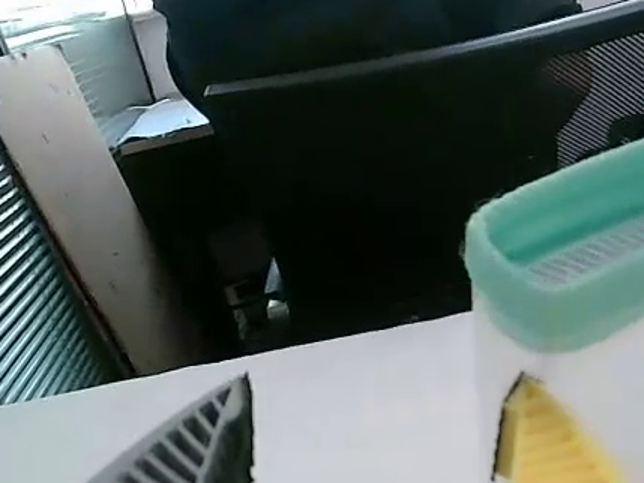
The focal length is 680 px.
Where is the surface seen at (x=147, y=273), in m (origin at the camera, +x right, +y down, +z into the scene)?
(-0.406, 0.075, 1.565)

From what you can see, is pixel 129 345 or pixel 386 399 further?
pixel 129 345

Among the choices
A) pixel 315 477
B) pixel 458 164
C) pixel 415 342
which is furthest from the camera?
pixel 458 164

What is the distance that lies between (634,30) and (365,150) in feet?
0.830

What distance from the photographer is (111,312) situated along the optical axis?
1.334 meters

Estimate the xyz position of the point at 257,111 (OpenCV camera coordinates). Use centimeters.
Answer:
(-5.9, -11.7, 61.9)

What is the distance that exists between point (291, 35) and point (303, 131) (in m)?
0.220

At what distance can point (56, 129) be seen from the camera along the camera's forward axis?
131.5 centimetres

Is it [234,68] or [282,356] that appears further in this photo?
[234,68]

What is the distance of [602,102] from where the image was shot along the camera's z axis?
2.201 ft

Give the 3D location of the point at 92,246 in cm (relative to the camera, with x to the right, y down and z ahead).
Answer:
(-45.4, 1.0, 132.7)

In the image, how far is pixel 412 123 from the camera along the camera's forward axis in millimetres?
626

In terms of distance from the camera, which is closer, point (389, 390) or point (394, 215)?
point (389, 390)

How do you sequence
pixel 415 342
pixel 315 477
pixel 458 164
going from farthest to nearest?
pixel 458 164 → pixel 415 342 → pixel 315 477

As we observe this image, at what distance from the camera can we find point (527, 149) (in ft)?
2.196

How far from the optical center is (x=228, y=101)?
0.620 metres

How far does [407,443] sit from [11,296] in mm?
842

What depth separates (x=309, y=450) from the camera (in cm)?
43.4

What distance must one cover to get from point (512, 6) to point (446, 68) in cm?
30.8

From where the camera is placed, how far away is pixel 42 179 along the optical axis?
48.25 inches

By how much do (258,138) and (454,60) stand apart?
0.188 metres

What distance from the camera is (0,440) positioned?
0.535m

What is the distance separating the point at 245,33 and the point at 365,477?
55.6 centimetres
